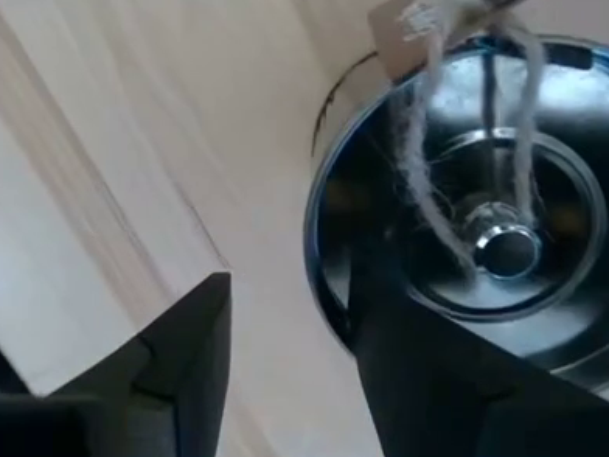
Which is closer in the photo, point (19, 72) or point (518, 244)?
point (518, 244)

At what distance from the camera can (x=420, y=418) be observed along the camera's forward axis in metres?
0.077

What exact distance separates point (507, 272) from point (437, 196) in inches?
0.76

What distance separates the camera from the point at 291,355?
0.697 ft

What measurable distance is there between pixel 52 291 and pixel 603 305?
196 mm

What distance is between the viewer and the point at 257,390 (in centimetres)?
22.0

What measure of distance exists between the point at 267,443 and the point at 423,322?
171 mm

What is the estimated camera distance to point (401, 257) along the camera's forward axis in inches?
4.23

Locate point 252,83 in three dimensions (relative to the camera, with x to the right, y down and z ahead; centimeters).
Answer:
(-1.9, -5.1, 17.5)

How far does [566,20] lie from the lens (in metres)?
0.165

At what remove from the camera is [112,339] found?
21.4 cm

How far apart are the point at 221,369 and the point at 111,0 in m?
0.140

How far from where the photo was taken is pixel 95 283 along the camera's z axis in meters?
0.205

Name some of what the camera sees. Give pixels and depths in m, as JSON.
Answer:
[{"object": "silver tin", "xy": [518, 229], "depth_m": 0.099}]

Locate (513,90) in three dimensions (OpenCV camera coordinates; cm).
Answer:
(3.9, -2.6, 9.8)

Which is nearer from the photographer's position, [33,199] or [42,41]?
[42,41]

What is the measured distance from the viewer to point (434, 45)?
0.088 metres

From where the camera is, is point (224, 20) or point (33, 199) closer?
point (224, 20)
